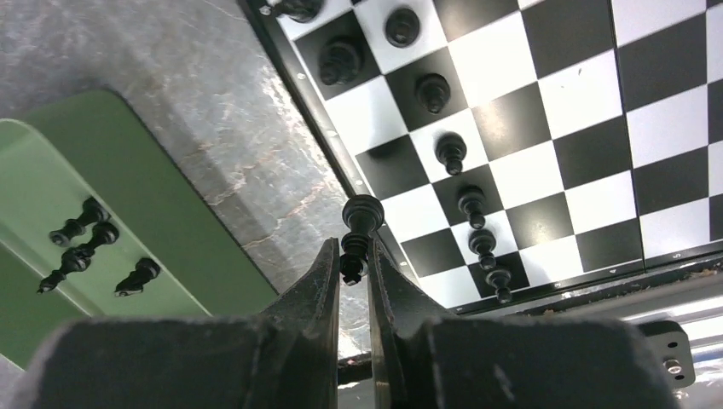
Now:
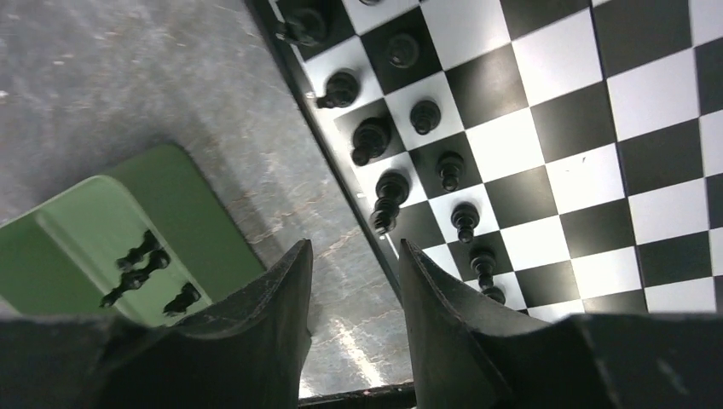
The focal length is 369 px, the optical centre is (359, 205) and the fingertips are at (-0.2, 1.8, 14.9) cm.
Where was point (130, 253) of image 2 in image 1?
[67, 225]
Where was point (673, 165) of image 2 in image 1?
[676, 72]
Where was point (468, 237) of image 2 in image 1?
[457, 168]
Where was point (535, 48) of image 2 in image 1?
out of view
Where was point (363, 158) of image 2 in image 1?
[333, 75]
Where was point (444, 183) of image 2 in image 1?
[428, 104]
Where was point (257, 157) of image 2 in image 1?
[210, 99]
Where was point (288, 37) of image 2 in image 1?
out of view
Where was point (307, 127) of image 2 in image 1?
[265, 57]
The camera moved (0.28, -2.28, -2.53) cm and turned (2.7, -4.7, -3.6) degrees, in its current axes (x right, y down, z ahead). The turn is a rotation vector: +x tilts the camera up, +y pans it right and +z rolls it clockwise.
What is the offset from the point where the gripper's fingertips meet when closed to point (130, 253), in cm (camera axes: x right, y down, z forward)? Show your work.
Match in image 1: (67, 225)
Lens distortion: small
With the camera's turn undone = (67, 225) rotated by (-2.7, 4.7, 3.6) degrees = (112, 224)
Shift in y = 224 - 253 = -29 px
Pixels from centre = 224 - 205 = 19 px
Depth = (focal length * move down - pixels from centre * move ahead) / shift = (369 * (-2.28) - 19 * (-2.53)) / (-29) = (-841.32 - (-48.07)) / (-29) = -793.25 / (-29) = 27.4 cm
Right of the camera ~ -17.3 cm
Down from the camera ~ 3.6 cm
From the fingertips = (right, down, depth) - fingertips = (-17.3, 3.6, 27.4) - (-0.2, 1.8, 14.9) = (-17.1, 1.8, 12.5) cm
Between the fingers? no
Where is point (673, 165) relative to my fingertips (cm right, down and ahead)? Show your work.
Match in image 1: (676, 72)
Lens distortion: small
With the camera's turn undone = (676, 72) rotated by (-2.7, 4.7, 3.6) degrees = (735, 104)
Shift in x = 735 - 673 = 62 px
Pixels from centre = 735 - 359 = 376 px
Depth = (focal length * move right - pixels from centre * move ahead) / shift = (369 * 0.28 - 376 * (-2.53)) / 62 = (103.32 - (-951.28)) / 62 = 1054.6 / 62 = 17.0 cm
Right of the camera ~ 14.7 cm
Down from the camera ~ -1.8 cm
From the fingertips = (right, down, depth) - fingertips = (14.7, -1.8, 17.0) - (-0.2, 1.8, 14.9) = (14.9, -3.6, 2.1) cm
Between the fingers? no
